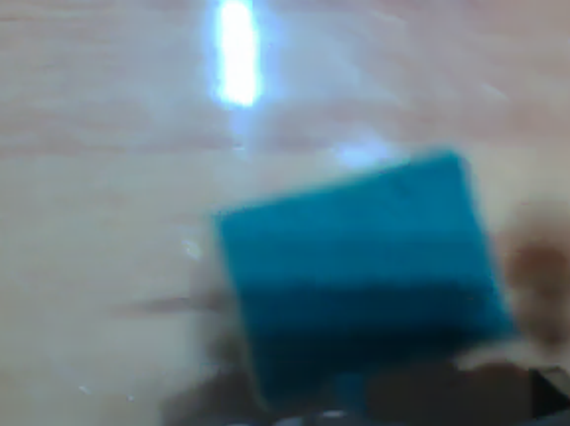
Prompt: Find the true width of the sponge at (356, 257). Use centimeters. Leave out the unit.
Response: 9.3

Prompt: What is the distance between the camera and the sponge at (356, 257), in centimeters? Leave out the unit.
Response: 32.2

